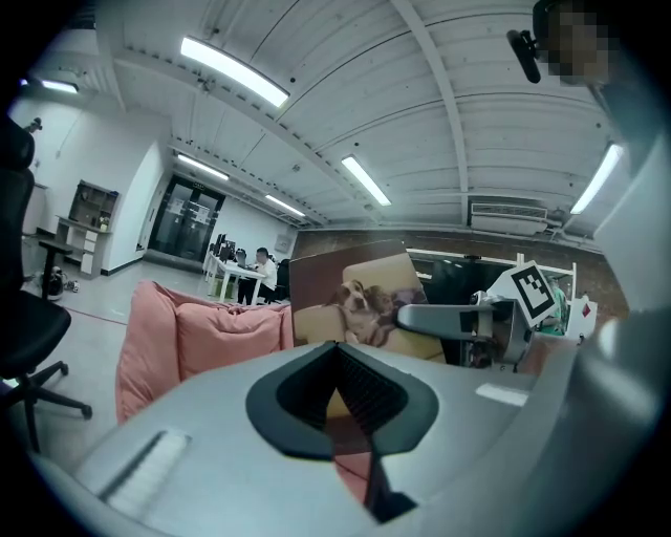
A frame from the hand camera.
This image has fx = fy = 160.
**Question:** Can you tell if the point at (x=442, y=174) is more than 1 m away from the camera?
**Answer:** Yep

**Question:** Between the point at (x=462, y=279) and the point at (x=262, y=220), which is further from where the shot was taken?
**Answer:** It would be the point at (x=262, y=220).

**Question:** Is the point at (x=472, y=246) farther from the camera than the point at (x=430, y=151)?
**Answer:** Yep

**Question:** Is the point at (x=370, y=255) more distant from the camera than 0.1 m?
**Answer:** Yep

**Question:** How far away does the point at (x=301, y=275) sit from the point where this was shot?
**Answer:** It's roughly 0.20 m from the lens.

